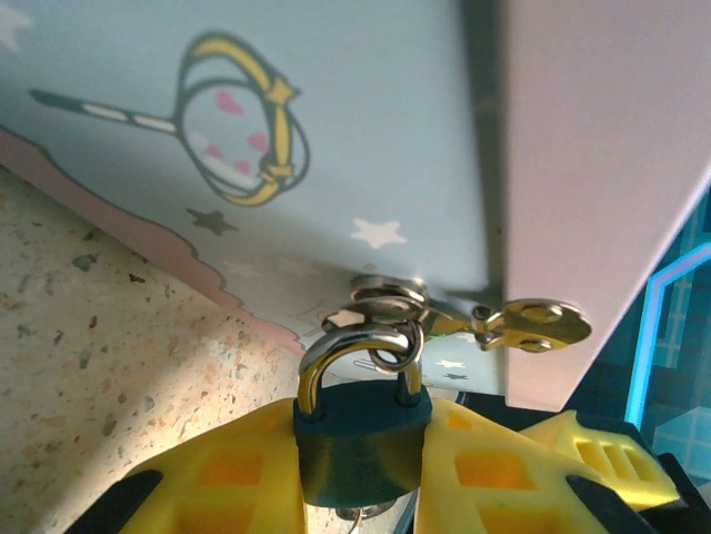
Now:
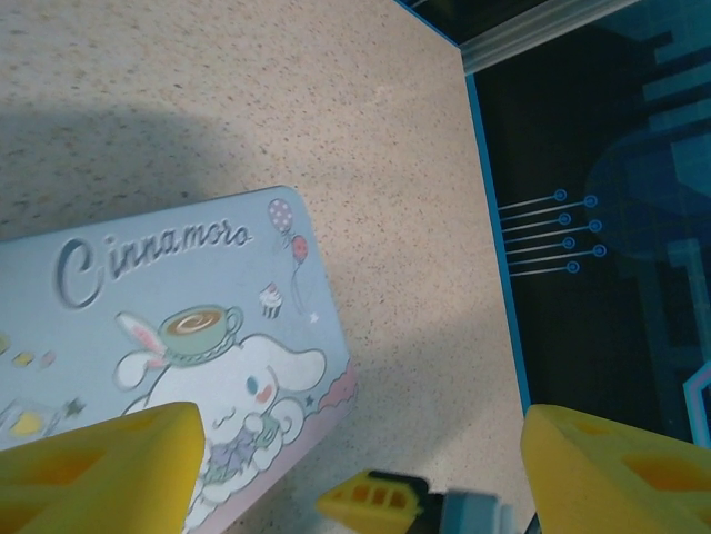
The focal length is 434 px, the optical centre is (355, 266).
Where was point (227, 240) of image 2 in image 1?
out of view
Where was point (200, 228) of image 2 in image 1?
out of view
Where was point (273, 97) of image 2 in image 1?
out of view
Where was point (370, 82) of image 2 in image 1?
out of view
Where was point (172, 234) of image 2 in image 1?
out of view
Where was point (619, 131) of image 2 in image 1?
out of view
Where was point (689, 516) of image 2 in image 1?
on the gripper
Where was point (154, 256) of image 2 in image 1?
out of view
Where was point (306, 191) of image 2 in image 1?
out of view
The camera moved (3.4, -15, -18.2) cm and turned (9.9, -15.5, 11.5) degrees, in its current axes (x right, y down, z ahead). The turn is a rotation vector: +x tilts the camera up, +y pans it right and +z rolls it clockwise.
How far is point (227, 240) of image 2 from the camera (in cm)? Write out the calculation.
In image 1: out of view, so can't triangulate
Estimated depth: about 19.1 cm
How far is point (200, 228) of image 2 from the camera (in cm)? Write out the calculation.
In image 1: out of view, so can't triangulate
Estimated depth: about 18.2 cm
